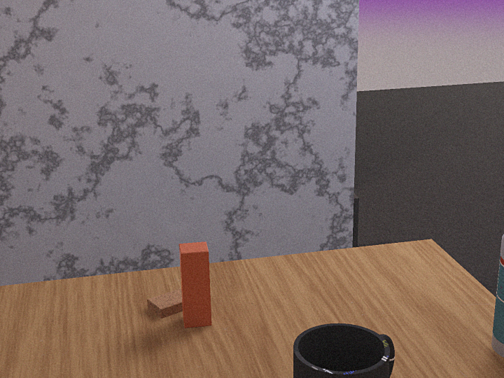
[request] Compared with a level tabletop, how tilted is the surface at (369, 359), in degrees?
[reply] roughly 90°
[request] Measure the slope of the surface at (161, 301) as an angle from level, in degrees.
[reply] roughly 0°
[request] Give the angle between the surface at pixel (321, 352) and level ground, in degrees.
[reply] roughly 90°
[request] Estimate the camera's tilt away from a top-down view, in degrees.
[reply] roughly 70°
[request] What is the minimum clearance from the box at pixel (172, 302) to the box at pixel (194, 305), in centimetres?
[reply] roughly 1.1 centimetres
